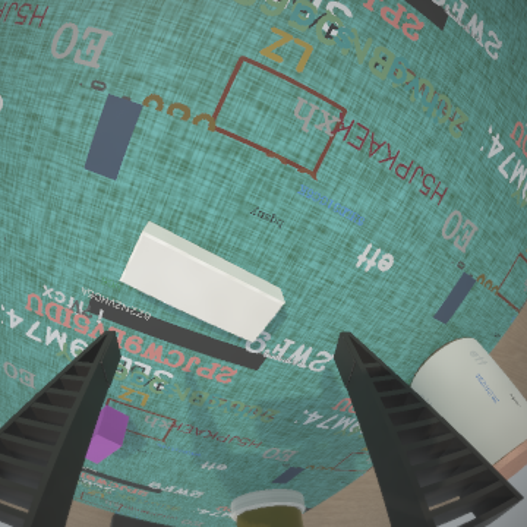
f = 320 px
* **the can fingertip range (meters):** 0.176
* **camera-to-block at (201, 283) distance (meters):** 0.153
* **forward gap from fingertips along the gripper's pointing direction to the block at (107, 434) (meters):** 0.034
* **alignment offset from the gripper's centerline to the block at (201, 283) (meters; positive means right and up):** (-0.013, +0.005)
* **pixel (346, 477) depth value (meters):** 0.287
